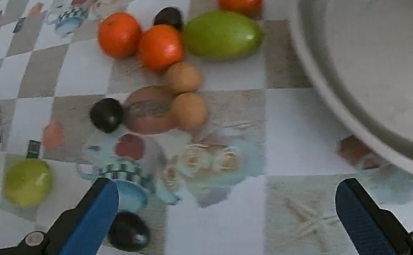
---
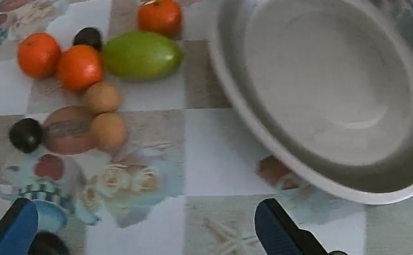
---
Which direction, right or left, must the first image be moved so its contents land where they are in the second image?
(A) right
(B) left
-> (B)
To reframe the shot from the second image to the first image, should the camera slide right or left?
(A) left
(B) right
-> (A)
